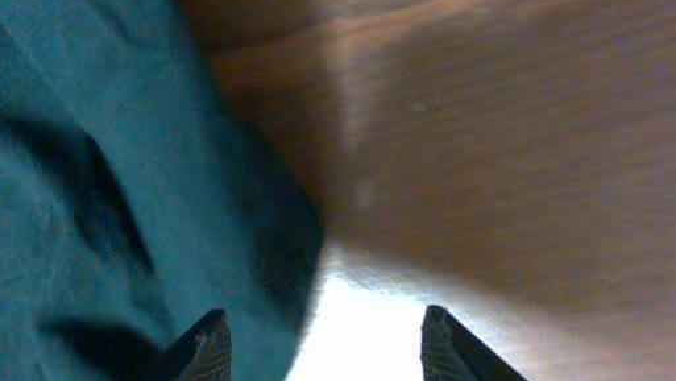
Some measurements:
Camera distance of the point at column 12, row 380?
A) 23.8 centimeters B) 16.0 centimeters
B

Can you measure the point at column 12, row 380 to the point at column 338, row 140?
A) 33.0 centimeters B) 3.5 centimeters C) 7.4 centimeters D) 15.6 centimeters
D

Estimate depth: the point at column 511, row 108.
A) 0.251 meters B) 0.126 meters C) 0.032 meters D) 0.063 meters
B

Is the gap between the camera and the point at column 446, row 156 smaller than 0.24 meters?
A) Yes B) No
A

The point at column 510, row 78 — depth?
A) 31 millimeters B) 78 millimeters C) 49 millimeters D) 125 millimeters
D

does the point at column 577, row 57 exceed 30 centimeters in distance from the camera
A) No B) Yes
A

